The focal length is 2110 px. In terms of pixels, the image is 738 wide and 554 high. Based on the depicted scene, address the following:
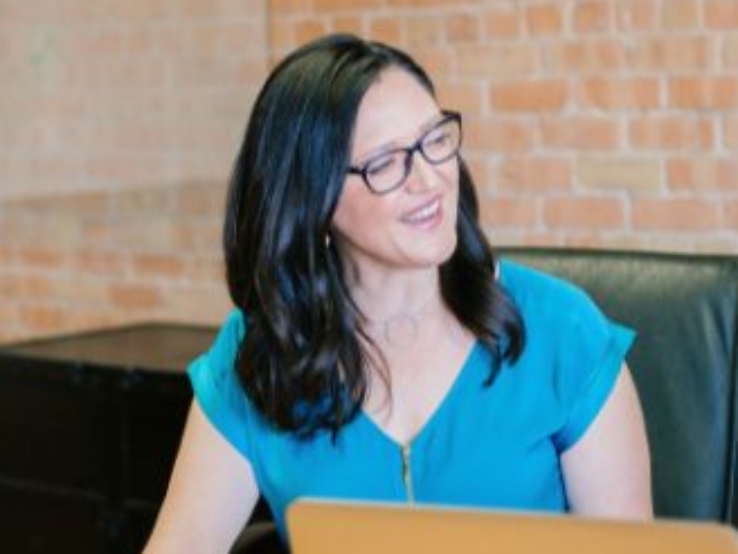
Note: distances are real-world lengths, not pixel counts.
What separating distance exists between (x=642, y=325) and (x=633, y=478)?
0.85 ft

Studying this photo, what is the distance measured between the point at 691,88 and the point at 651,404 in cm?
138

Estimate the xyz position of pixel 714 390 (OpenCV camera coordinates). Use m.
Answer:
(0.42, 0.14, 2.56)

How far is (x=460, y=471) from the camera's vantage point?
2.37 meters

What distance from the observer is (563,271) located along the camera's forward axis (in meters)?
2.70

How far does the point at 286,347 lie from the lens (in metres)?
2.36

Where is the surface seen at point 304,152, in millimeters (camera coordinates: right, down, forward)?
(-70, -136, 2307)

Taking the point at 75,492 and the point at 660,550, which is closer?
the point at 660,550

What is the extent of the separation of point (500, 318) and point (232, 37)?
2.35 meters

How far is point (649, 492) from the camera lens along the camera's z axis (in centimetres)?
245

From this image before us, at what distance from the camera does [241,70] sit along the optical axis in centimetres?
466

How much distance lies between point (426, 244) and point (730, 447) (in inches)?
20.8

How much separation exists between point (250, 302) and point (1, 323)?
9.90 feet

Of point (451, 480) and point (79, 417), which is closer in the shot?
point (451, 480)

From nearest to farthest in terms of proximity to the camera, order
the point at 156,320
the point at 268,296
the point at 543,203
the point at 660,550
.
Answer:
the point at 660,550
the point at 268,296
the point at 543,203
the point at 156,320

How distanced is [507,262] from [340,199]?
0.39 m

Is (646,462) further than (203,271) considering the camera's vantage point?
No

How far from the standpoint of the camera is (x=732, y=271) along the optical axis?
101 inches

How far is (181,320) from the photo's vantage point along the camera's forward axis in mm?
4845

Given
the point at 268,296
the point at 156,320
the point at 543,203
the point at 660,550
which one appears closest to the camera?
the point at 660,550

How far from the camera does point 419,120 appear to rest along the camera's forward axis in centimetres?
232

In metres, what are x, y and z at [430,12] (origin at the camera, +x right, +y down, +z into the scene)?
(0.13, -0.54, 4.28)

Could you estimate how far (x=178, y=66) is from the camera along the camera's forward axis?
15.7 ft
